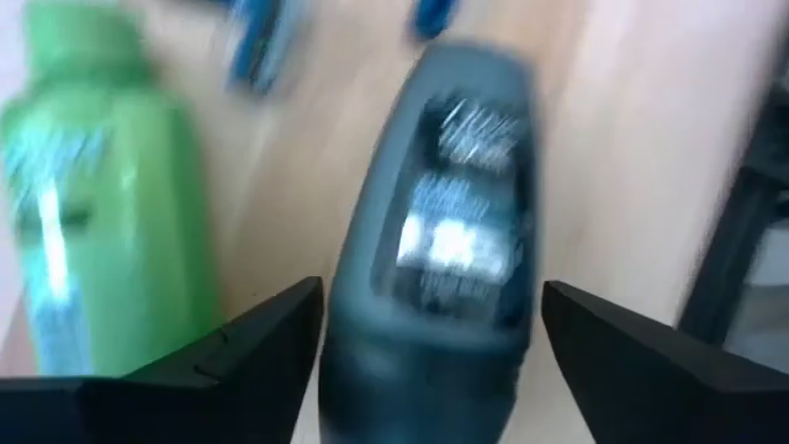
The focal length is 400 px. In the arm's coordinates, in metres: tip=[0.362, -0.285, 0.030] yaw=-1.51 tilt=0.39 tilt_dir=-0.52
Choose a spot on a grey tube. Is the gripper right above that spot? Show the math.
Grey tube: pixel (449, 234)
Spot straight below the gripper: (434, 295)
Offset right in the image ≈ -0.003 m
Offset up in the image ≈ 0.017 m
Image right, in the arm's axes = (cos(yaw), sin(yaw)) = (cos(-1.51), sin(-1.51)) = (0.061, -0.998)
Image up, in the arm's axes = (-sin(yaw), cos(yaw)) = (0.998, 0.061)
Move = offset right × image right + offset up × image up = -0.003 × (0.061, -0.998) + 0.017 × (0.998, 0.061) = (0.017, 0.004) m
Goal = tip + move = (0.362, -0.285) + (0.017, 0.004) = (0.379, -0.281) m
Distance to move = √(0.017² + 0.004²) = 0.017 m
Lined up (within 0.02 m)? 0.017 < 0.02, so yes
